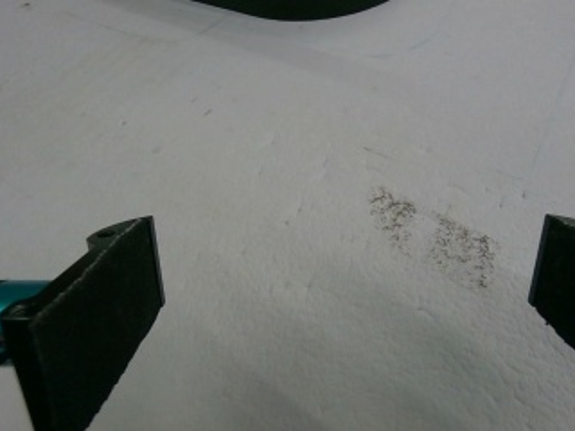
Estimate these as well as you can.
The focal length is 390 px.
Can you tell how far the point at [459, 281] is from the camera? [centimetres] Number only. 13.0
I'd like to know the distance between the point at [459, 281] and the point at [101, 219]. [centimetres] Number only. 14.4
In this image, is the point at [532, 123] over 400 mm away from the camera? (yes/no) No
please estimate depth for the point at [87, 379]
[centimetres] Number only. 6.7
